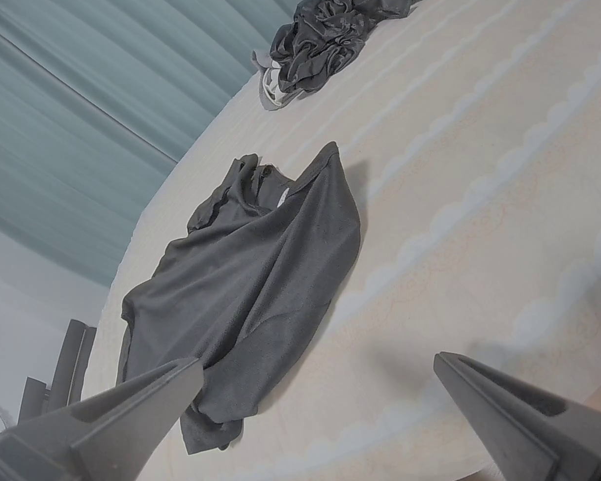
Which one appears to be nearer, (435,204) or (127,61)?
(435,204)

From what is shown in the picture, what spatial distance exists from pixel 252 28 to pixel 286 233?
5.275ft

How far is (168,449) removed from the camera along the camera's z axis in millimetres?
228

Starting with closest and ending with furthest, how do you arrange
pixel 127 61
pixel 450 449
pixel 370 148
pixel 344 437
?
pixel 450 449 → pixel 344 437 → pixel 370 148 → pixel 127 61

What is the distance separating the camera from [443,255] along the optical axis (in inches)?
5.51

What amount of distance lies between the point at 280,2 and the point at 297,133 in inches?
57.14

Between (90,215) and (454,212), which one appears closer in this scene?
(454,212)

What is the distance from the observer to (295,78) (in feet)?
1.308

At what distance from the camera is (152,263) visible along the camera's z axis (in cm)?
62.9

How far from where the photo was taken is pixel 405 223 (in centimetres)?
17.0

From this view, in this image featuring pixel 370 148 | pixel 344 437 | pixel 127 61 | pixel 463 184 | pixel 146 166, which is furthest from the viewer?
pixel 146 166

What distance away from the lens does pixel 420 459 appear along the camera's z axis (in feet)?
0.318

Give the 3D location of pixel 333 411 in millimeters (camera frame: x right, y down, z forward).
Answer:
(20, 107, 141)

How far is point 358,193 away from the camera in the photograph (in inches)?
8.55

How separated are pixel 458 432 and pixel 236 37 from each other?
5.832 ft

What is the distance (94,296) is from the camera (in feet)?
6.992

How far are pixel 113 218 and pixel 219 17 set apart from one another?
1.684m

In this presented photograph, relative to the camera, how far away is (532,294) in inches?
3.77

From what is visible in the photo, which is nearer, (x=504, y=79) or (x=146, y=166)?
(x=504, y=79)

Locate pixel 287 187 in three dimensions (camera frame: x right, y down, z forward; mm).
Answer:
(-16, -64, 302)

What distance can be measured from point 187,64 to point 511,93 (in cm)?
169.5

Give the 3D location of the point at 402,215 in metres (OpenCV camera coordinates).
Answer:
(0.074, -0.018, 0.175)

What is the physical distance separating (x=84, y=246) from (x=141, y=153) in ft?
3.762
